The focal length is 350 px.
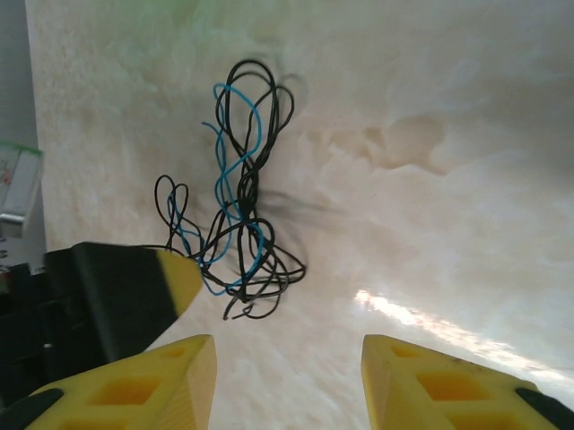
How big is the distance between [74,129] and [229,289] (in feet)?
0.975

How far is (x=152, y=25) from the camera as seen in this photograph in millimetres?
282

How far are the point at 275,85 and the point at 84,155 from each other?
0.951 ft

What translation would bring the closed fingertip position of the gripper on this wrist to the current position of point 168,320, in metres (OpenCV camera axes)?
(-0.056, 0.012, 0.071)

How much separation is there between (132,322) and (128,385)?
89 millimetres

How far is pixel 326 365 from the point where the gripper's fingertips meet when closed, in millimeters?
143

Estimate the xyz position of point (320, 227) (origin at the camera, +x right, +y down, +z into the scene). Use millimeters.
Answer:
(20, 5, 209)

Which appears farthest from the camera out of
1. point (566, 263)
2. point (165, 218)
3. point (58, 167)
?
point (58, 167)

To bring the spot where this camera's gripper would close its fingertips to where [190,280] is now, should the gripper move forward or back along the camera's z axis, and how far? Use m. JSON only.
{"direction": "forward", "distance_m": 0.087}

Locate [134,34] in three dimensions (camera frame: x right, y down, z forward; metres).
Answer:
(-0.132, -0.159, 0.300)

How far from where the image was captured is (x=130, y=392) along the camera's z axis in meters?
0.074

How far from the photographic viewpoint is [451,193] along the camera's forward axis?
0.527 feet

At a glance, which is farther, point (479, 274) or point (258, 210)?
point (258, 210)

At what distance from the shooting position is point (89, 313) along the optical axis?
5.88 inches

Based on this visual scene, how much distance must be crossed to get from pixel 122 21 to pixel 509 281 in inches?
13.85

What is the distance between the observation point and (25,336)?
0.451ft

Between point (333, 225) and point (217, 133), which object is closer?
point (333, 225)

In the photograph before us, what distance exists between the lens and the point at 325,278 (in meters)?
0.213

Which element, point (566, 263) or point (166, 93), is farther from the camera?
point (166, 93)

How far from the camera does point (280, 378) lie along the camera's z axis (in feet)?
0.821

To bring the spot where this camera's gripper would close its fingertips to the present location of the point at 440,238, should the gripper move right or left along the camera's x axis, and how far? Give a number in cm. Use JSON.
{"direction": "right", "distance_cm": 7.2}

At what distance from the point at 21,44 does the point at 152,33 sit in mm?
354

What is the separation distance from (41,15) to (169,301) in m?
0.441

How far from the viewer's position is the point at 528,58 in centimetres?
13.6

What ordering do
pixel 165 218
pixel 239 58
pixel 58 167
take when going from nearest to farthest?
pixel 239 58 < pixel 165 218 < pixel 58 167

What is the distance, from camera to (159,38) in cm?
27.9

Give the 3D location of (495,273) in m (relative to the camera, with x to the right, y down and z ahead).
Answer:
(0.092, 0.024, 0.154)
